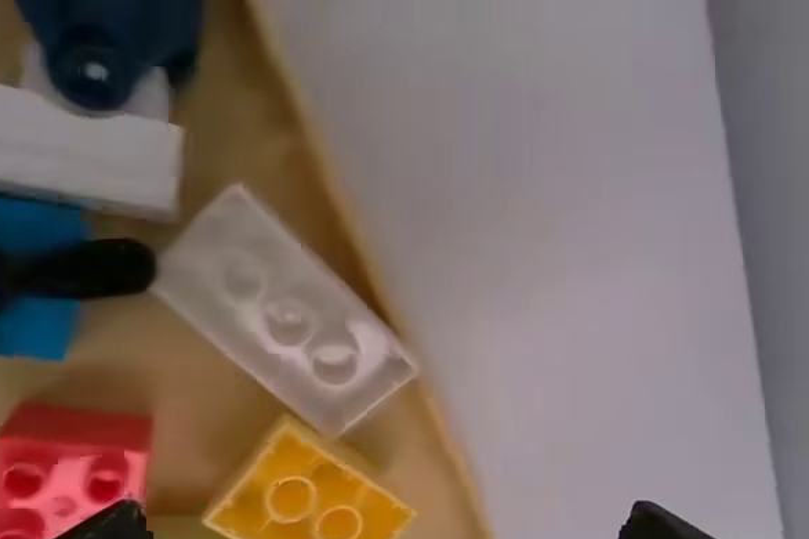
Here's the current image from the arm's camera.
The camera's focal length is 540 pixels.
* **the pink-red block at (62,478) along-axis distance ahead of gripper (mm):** 25
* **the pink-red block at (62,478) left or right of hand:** left
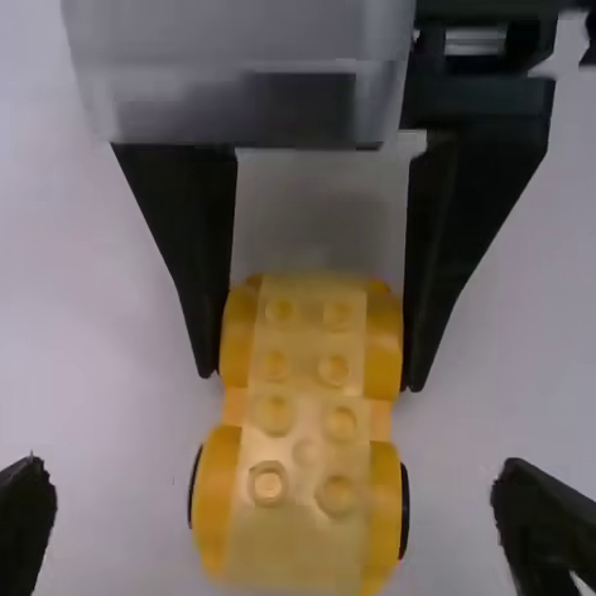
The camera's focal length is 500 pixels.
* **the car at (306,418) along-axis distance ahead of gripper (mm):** 34
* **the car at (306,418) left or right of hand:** right
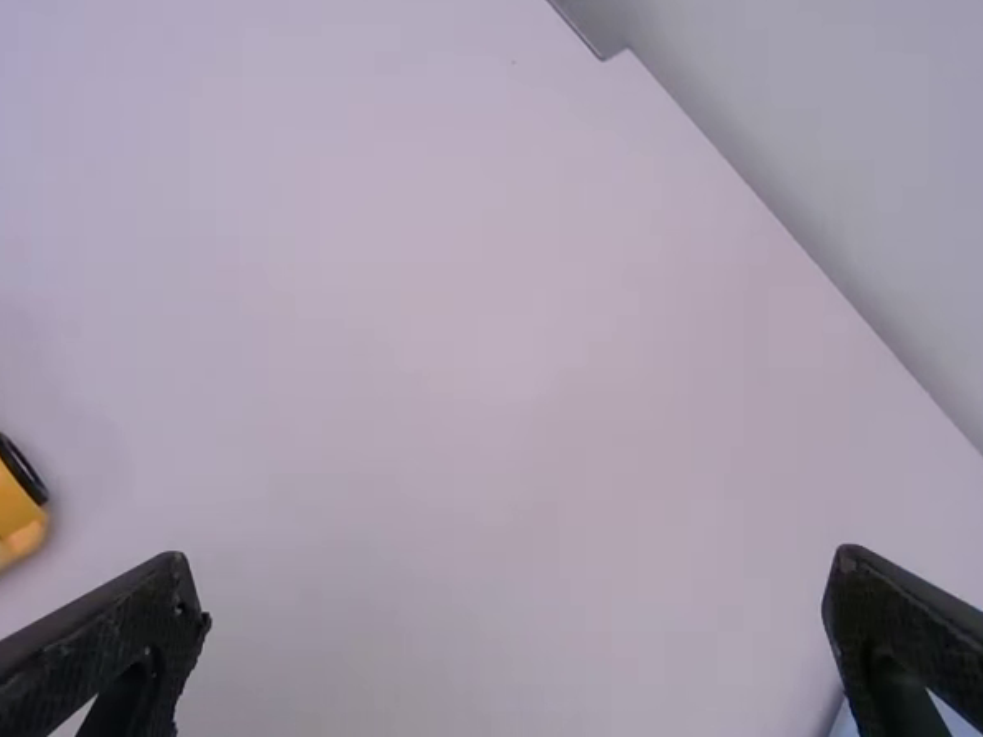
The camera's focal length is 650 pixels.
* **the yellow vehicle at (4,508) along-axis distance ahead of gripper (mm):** 74
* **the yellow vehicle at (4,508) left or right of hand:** left
